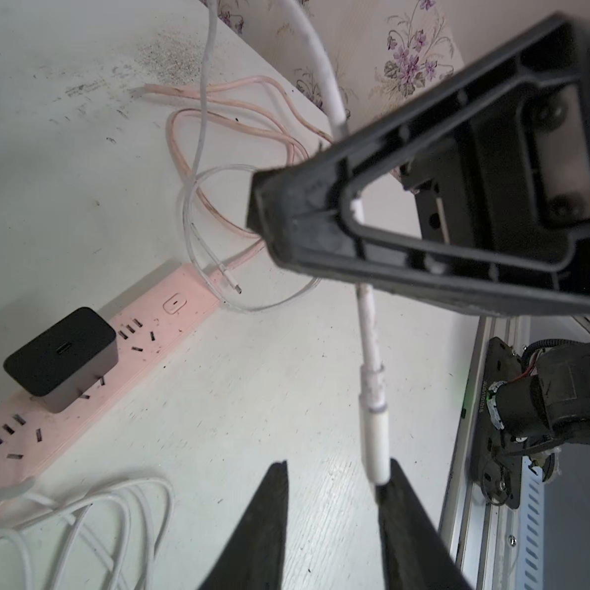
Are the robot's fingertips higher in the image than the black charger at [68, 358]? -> No
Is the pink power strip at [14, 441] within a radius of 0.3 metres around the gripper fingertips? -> Yes
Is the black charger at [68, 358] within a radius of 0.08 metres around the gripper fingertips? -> No
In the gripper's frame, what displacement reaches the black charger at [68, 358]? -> Left 0.151 metres; down 0.031 metres; forward 0.090 metres
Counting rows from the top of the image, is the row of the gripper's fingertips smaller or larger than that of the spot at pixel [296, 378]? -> Larger
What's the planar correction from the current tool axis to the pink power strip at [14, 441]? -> Left 0.193 metres; down 0.081 metres
